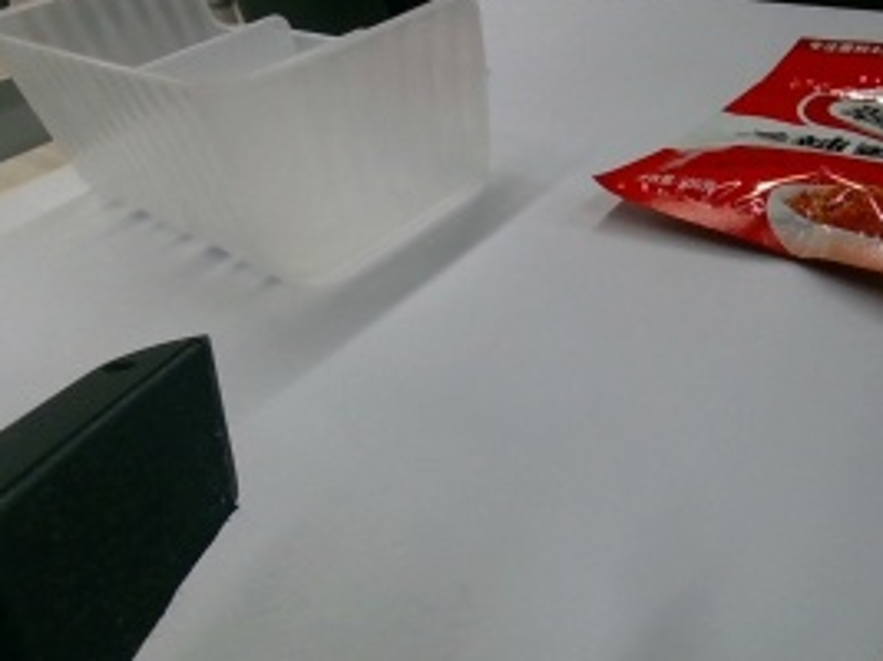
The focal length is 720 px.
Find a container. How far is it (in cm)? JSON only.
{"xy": [262, 117], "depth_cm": 25.2}
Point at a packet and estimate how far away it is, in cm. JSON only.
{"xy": [868, 160], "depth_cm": 30.2}
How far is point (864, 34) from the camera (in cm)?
47.1
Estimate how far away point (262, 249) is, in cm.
29.5
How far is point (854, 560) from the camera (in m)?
0.19
